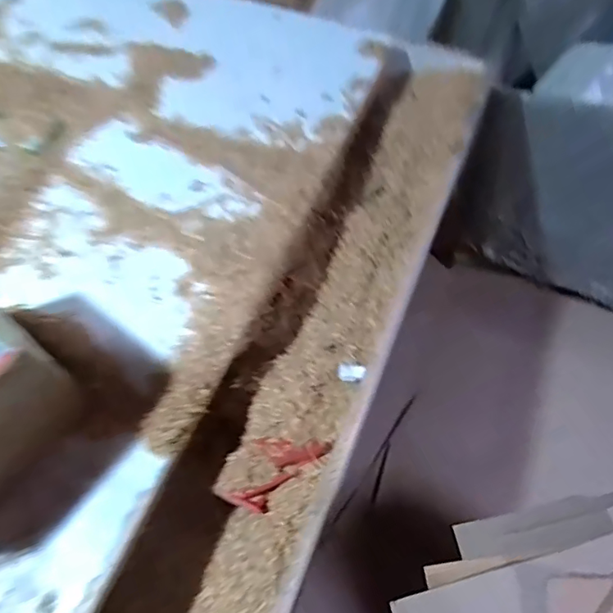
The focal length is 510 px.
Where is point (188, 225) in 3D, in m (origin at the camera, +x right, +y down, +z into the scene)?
(-0.127, -0.086, 0.543)

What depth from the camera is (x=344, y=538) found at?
952 mm

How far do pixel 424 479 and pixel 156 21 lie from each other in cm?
96.8

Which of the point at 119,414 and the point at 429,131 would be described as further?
the point at 429,131

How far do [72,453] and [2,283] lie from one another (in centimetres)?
19.5

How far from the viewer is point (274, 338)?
0.578 m

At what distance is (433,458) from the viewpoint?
1.085 m

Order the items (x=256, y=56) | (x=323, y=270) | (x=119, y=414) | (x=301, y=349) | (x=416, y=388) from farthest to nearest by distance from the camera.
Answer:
1. (x=416, y=388)
2. (x=256, y=56)
3. (x=323, y=270)
4. (x=301, y=349)
5. (x=119, y=414)

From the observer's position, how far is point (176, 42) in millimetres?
685

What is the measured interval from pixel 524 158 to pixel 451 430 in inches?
22.47

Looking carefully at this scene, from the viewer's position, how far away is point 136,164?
0.588m

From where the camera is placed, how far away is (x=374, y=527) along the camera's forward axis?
107.5cm

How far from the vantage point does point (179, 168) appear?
58.3 centimetres

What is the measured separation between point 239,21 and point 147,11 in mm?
145

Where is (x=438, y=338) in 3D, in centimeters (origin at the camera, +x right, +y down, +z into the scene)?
(28.5, 7.0, 110.1)

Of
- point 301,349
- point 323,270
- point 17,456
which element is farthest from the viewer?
point 323,270

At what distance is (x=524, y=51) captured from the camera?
38.82 inches

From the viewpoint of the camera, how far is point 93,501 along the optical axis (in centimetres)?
41.5

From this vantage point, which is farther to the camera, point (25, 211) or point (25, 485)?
point (25, 211)

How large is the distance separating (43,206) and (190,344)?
250mm

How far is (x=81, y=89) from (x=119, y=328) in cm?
34.8

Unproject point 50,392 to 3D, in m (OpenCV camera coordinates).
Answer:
(-0.210, 0.071, 0.416)
